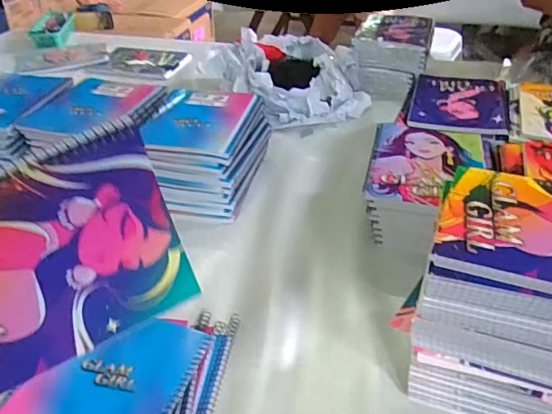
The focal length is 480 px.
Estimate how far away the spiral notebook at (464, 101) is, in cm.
79.7
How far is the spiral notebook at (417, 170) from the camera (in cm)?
65.7
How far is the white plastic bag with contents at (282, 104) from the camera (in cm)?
101.3
